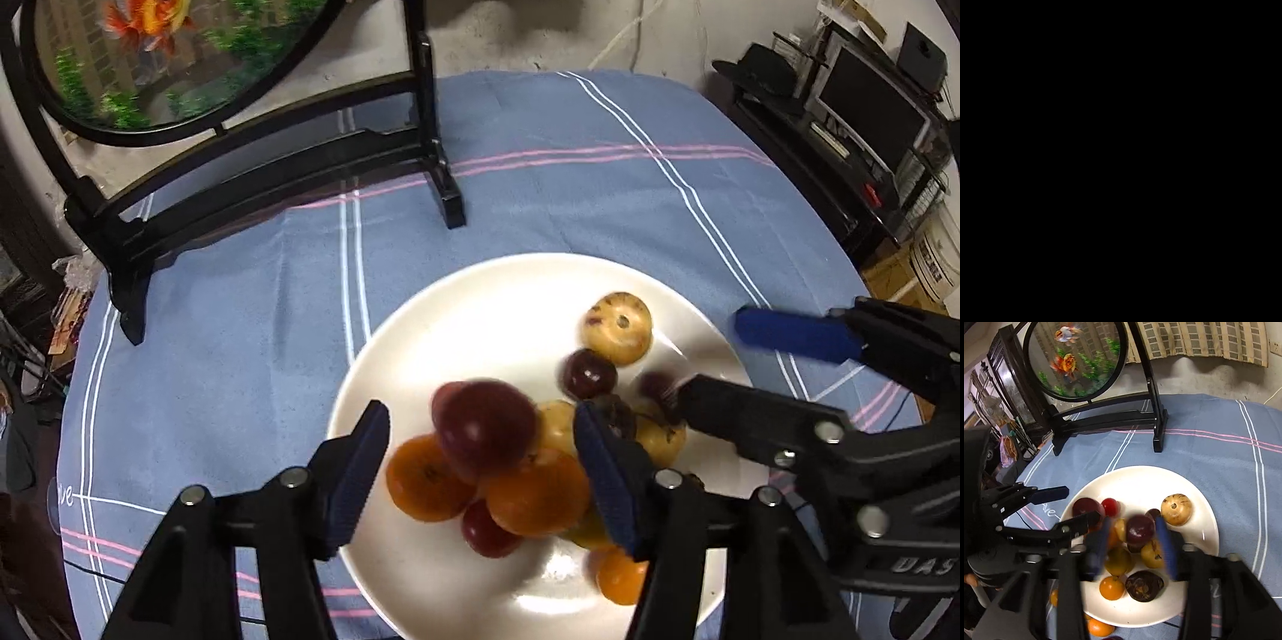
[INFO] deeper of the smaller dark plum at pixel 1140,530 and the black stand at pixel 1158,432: the black stand
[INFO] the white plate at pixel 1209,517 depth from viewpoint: 6.7 inches
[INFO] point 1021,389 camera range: 39.3 inches
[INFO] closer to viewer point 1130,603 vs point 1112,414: point 1130,603
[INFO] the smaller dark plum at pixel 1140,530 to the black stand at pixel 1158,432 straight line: 8.5 inches
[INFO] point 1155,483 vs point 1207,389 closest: point 1155,483
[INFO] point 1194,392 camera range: 29.6 inches
